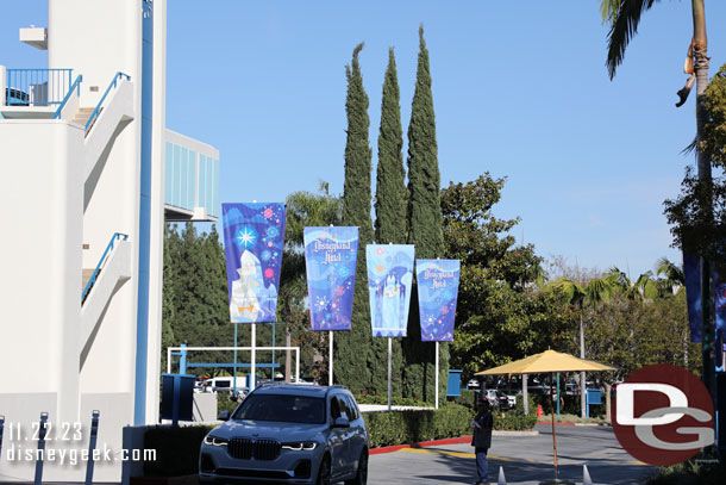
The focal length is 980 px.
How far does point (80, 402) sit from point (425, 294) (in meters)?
16.2

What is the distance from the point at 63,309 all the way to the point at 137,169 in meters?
5.84

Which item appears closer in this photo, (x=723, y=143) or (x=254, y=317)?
(x=723, y=143)

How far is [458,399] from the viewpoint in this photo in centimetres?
4956

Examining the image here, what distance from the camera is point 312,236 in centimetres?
3039

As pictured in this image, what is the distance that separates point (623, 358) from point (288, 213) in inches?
904

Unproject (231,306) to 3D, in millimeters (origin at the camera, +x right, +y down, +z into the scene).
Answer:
(-3577, 1748, 26641)

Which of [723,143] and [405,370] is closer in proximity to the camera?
[723,143]

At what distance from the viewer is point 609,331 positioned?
62.6m

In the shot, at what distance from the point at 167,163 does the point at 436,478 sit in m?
21.2

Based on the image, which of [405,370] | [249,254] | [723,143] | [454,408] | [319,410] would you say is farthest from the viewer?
[405,370]

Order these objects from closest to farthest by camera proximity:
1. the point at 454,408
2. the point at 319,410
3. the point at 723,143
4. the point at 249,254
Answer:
the point at 319,410 < the point at 723,143 < the point at 249,254 < the point at 454,408

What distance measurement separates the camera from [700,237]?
20.0 metres

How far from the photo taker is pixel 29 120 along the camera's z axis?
22703mm

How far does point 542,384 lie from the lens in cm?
7212

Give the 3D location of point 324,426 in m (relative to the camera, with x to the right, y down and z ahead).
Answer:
(-0.66, 3.13, 16.75)

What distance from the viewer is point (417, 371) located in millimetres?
46531

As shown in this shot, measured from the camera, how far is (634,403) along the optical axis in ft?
134

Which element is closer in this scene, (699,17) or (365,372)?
(699,17)

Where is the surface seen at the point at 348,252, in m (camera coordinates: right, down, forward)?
(-0.46, 0.29, 30.30)

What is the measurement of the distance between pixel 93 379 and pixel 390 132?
85.5 ft

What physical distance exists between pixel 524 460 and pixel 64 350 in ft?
46.8

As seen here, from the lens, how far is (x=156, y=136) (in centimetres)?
2877
